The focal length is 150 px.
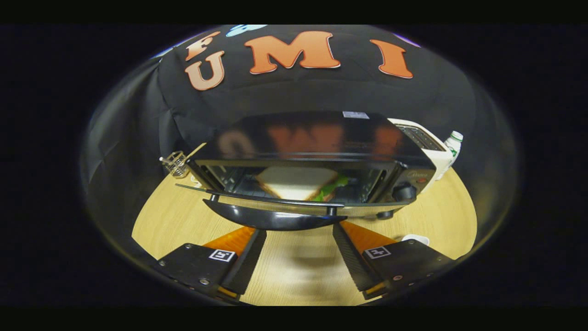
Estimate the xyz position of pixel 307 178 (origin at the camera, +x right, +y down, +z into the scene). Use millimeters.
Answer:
(17, 14, 286)

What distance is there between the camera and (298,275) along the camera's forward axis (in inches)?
8.44

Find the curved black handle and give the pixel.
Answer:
[275, 219]

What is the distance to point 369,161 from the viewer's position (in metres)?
0.160

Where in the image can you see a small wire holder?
[176,164]

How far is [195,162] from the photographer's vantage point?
8.51 inches

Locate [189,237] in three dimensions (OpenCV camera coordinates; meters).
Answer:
(-0.306, 0.214, 0.301)

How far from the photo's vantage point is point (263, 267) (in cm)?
23.3

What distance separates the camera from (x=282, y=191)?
26.7 centimetres

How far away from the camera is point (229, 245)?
0.091m

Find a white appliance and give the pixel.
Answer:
(427,142)

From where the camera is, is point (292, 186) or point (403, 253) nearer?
point (403, 253)

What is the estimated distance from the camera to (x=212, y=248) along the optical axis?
8.3 centimetres

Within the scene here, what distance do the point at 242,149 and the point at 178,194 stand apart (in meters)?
0.504

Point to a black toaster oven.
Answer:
(317, 138)

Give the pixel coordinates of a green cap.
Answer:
(457, 135)

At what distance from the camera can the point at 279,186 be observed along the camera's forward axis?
278mm

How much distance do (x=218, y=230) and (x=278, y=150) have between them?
0.296m

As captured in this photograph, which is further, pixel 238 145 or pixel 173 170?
pixel 173 170

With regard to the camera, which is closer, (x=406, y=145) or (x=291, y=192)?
(x=406, y=145)

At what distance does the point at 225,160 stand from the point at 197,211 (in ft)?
1.061
